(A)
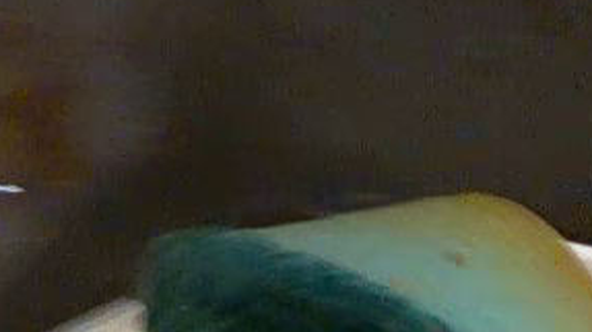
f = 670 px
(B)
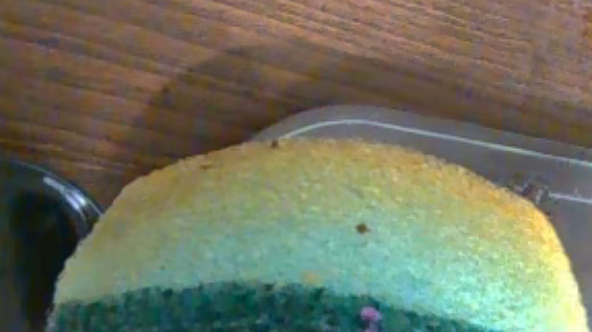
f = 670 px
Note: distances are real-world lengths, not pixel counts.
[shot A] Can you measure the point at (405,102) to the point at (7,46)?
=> approximately 0.055 m
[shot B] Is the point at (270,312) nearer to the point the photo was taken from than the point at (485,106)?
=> yes
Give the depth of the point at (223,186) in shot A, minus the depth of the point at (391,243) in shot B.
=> 0.022 m
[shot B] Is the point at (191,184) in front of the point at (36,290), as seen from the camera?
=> yes
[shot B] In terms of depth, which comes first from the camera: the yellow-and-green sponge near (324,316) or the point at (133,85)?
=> the yellow-and-green sponge near (324,316)
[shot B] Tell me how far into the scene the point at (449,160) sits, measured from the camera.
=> approximately 0.195 m
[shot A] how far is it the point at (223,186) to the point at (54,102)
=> approximately 0.025 m
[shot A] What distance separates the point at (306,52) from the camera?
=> approximately 0.098 m
